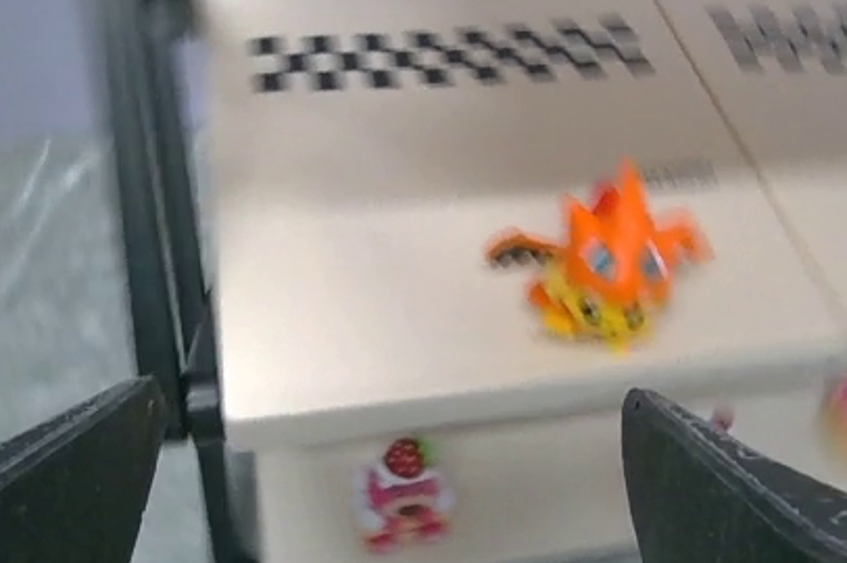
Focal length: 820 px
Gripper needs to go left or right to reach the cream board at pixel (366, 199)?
left

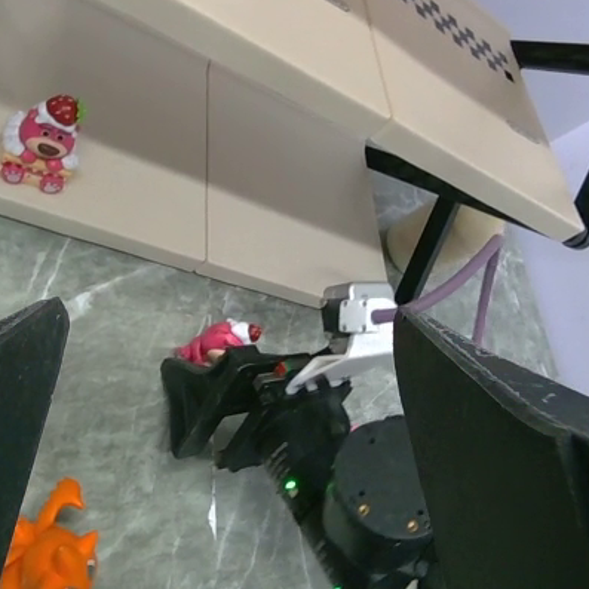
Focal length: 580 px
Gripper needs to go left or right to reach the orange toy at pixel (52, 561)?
left

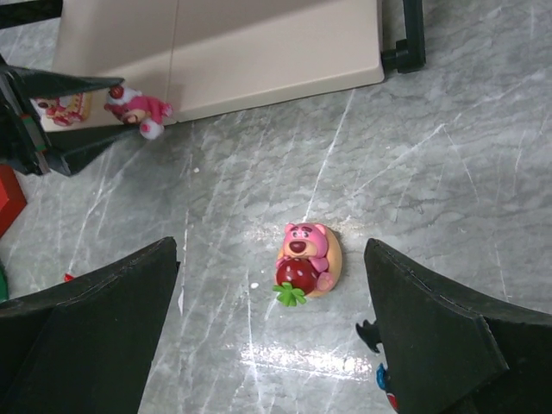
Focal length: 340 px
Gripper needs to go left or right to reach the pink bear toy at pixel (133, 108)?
left

